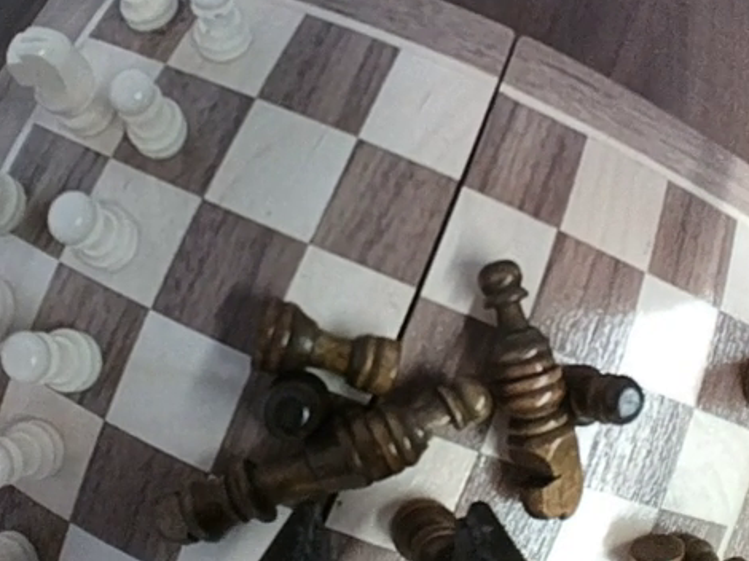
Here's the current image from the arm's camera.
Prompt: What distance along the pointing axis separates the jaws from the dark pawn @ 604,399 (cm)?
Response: 2.0 centimeters

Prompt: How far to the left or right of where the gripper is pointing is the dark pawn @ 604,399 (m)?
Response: 0.045 meters right

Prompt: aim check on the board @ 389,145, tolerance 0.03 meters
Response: no

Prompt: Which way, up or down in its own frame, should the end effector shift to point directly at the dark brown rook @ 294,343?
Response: up

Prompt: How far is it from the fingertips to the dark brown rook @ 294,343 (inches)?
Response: 1.7 inches

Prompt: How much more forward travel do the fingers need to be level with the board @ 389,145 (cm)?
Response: 7.3 centimeters

